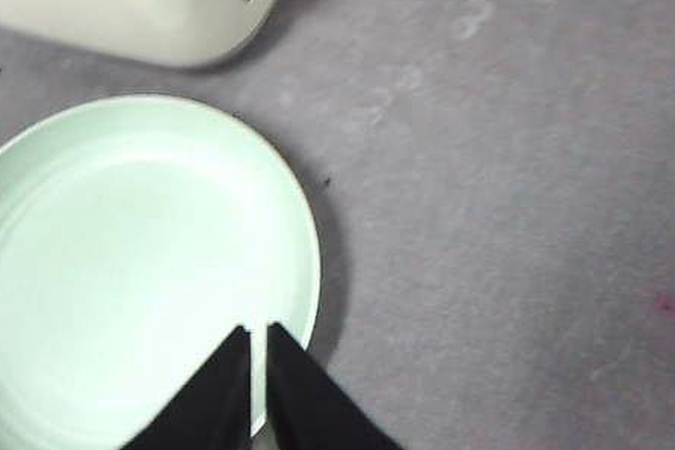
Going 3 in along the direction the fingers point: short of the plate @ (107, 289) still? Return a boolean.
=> True
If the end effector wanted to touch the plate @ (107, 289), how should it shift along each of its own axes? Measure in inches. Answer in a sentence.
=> In the end effector's own frame, reaching the plate @ (107, 289) takes a move of 2.9 in to the left, 4.0 in down and 7.7 in forward.
